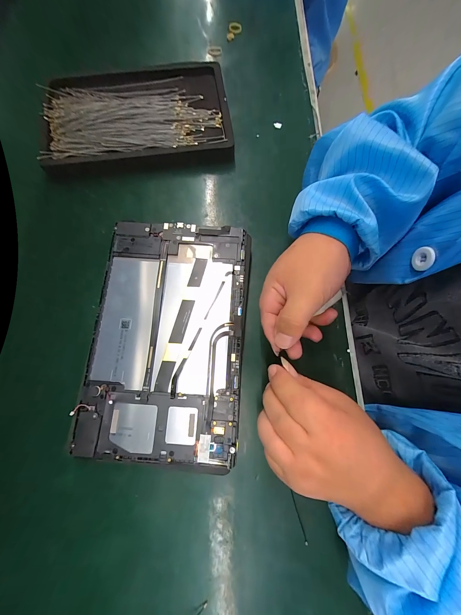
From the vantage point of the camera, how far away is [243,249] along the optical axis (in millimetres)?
264

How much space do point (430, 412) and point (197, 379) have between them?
199 millimetres

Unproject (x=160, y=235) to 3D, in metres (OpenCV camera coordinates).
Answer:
(-0.078, -0.080, 0.263)

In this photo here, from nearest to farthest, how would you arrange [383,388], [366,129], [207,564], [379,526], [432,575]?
[432,575], [379,526], [366,129], [207,564], [383,388]

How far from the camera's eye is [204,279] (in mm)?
253

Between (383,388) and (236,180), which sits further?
(236,180)

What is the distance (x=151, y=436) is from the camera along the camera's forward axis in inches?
8.60

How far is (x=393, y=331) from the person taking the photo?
253 mm

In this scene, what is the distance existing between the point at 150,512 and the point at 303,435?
0.18 metres

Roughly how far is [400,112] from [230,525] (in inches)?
16.08

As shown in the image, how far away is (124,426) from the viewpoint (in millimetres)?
220

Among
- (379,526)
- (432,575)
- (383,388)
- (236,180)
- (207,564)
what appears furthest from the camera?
(236,180)

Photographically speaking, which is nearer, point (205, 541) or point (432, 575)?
point (432, 575)

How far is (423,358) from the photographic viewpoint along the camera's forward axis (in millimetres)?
204

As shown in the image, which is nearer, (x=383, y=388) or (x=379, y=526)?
(x=379, y=526)

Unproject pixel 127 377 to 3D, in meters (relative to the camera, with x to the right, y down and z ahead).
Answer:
(-0.101, 0.068, 0.230)

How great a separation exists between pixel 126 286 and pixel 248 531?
0.27 metres

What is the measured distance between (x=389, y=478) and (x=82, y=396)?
0.26 m

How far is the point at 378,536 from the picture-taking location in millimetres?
155

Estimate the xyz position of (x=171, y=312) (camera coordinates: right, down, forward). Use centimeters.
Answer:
(-6.1, 0.6, 24.6)

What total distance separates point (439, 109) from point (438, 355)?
0.19 m

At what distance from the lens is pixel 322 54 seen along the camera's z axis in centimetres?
72.4

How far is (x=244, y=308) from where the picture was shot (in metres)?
0.25
